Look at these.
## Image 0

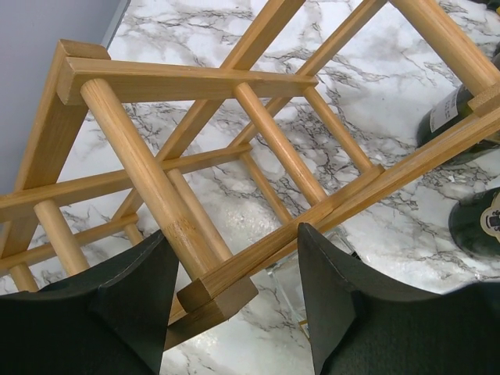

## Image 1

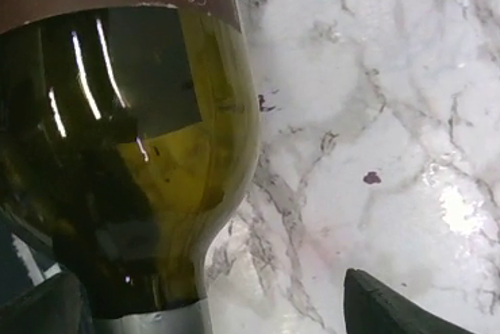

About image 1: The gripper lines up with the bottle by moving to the left.
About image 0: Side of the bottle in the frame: right.
